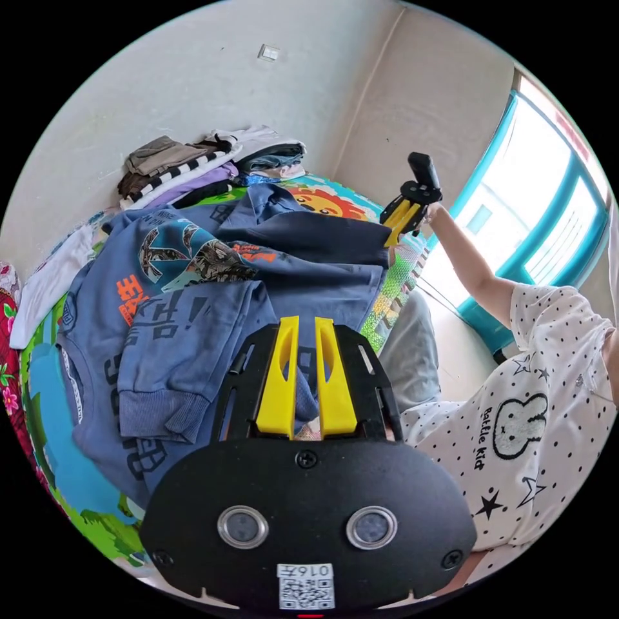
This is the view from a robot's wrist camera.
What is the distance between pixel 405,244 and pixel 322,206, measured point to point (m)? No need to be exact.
roughly 0.32 m
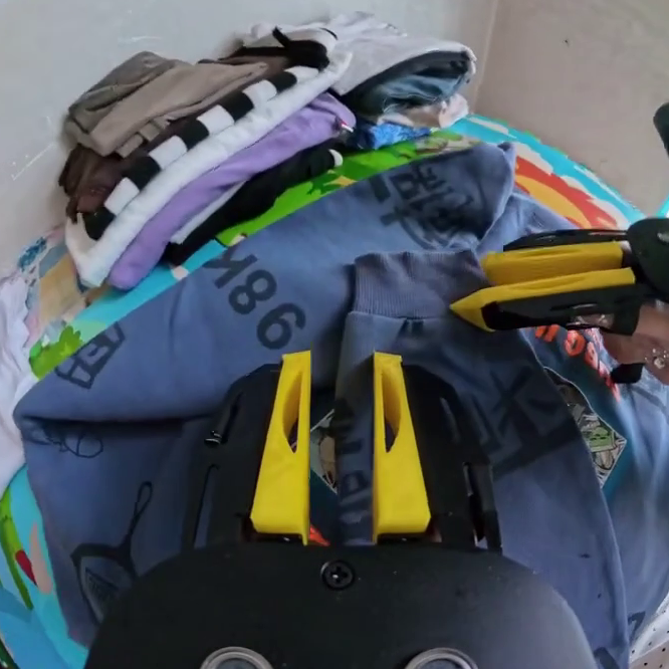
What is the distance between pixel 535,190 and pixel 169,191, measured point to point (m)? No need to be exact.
roughly 0.52 m
